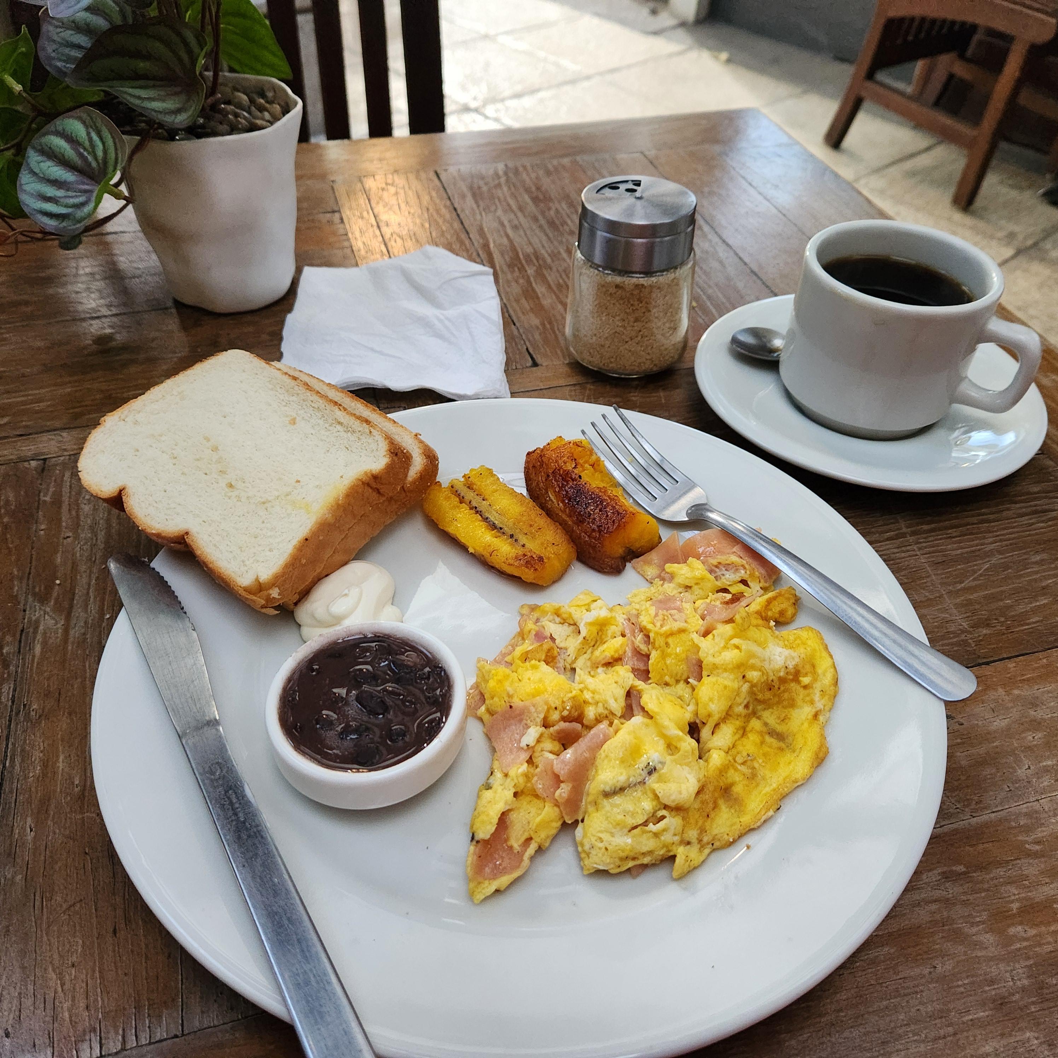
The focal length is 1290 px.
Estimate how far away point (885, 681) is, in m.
0.444
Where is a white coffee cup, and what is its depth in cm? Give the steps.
Position in the image: (895, 338)
Edge pixels: (785, 343), (1035, 332)
Apparent size = √((1035 − 785)² + (343 − 332)²) = 250 px
Actual size ≈ 10.1 cm
Distance = focal length × actual size ÷ apparent size = 1290 × 10.1 ÷ 250 = 52.1 cm
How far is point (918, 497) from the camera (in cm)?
53.5
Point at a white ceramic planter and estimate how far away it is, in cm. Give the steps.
Position in the image: (223, 211)
Edge pixels: (210, 309), (238, 74)
Apparent size = √((238 − 210)² + (309 − 74)²) = 237 px
Actual size ≈ 10.6 cm
Distance = focal length × actual size ÷ apparent size = 1290 × 10.6 ÷ 237 = 57.7 cm
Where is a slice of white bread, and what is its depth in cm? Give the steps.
Position in the image: (249, 473)
Edge pixels: (90, 435), (401, 511)
Apparent size = √((401 − 90)² + (511 − 435)²) = 320 px
Actual size ≈ 12.5 cm
Distance = focal length × actual size ÷ apparent size = 1290 × 12.5 ÷ 320 = 50.4 cm
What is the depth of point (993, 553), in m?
0.512
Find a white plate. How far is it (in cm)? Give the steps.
Position in the image: (856, 456)
Edge pixels: (694, 373), (1030, 456)
Apparent size = √((1030 − 694)² + (456 − 373)²) = 346 px
Actual size ≈ 14.5 cm
Distance = focal length × actual size ÷ apparent size = 1290 × 14.5 ÷ 346 = 54.1 cm
